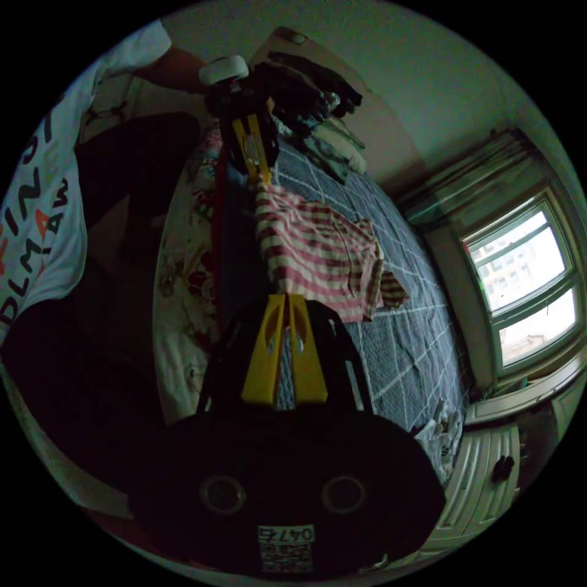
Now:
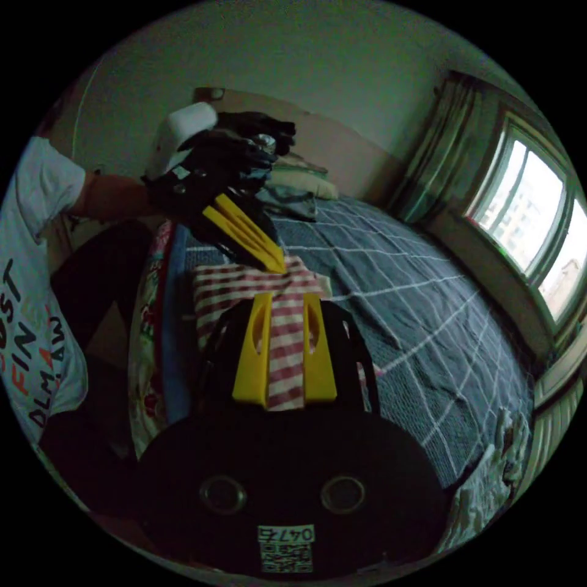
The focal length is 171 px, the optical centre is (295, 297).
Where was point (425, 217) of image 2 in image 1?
[427, 225]
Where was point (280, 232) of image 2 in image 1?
[318, 180]
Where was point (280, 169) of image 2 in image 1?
[326, 126]
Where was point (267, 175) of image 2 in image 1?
[315, 127]
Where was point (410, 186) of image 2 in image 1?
[426, 193]
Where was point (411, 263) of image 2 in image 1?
[404, 254]
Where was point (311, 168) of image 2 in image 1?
[352, 138]
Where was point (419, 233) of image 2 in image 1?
[415, 235]
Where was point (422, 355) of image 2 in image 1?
[398, 319]
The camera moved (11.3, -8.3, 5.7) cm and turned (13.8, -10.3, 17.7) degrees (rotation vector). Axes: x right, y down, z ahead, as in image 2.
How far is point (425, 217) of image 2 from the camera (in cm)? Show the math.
In image 1: (427, 225)
Lens distortion: too large to triangulate
Depth ≈ 132.7 cm
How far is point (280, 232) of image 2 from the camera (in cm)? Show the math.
In image 1: (318, 180)
Lens distortion: too large to triangulate
Depth ≈ 50.0 cm
